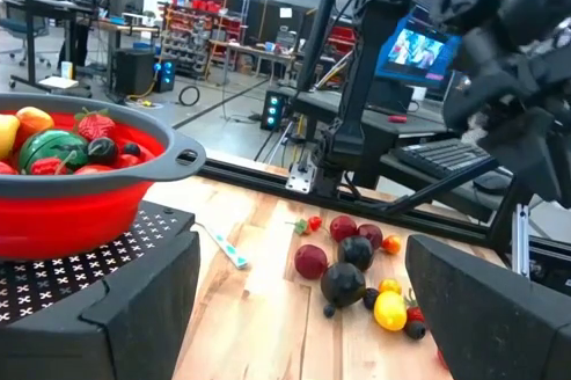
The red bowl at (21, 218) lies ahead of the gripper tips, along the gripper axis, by 95 mm.
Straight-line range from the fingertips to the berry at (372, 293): 436 mm.
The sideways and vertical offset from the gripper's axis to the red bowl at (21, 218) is 153 mm left and 36 mm down.
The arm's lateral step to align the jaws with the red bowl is 153 mm left.
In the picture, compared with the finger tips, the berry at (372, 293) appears lower.
